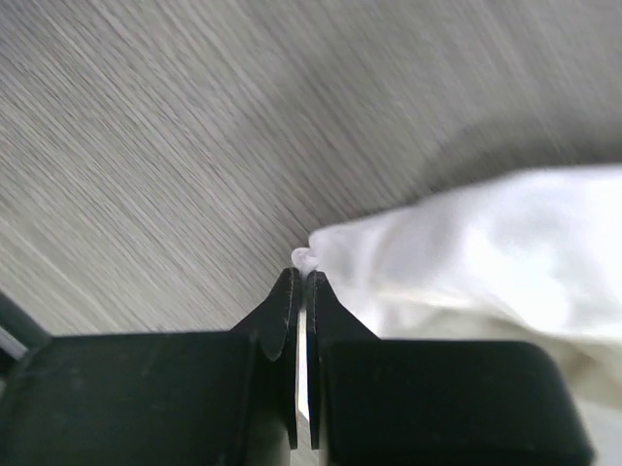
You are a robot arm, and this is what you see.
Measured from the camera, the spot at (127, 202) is 153 mm away.
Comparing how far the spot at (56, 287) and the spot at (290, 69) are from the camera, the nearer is the spot at (290, 69).
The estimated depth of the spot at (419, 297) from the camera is 148 mm.
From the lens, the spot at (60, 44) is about 133 mm away.
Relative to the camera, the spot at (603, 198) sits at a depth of 123 mm.
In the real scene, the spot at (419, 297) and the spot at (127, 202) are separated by 122 mm, point to point.
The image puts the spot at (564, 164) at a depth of 143 mm.
